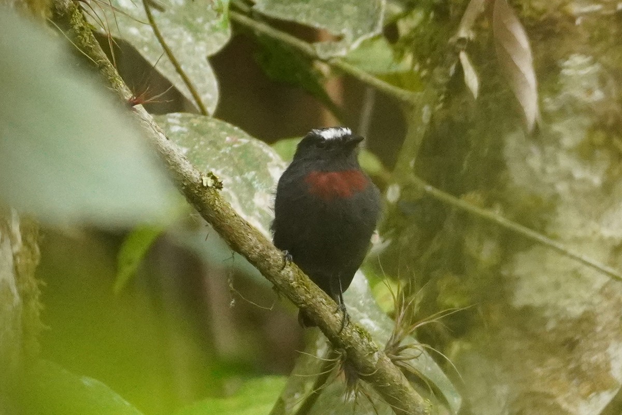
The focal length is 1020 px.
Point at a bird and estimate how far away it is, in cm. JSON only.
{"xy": [325, 211], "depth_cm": 52.2}
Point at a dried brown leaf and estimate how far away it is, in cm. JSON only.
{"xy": [469, 74], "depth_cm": 55.0}
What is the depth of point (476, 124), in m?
0.58
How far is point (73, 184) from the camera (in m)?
0.24
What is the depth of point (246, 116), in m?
0.71
